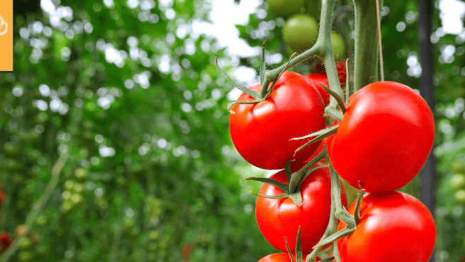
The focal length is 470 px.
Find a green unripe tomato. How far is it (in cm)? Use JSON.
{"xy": [300, 32], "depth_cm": 56.9}
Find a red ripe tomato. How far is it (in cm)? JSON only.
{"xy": [382, 138], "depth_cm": 30.9}
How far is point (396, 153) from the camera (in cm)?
30.7
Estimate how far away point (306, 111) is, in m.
0.355
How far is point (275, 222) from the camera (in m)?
0.369
